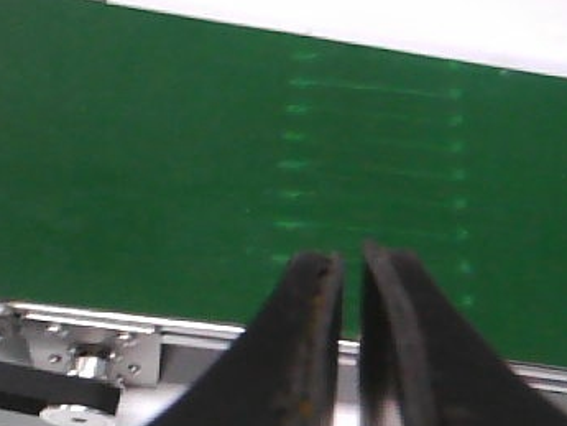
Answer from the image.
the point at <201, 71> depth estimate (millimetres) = 357
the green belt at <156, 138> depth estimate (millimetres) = 338
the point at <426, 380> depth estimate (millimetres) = 81
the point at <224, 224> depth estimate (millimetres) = 324
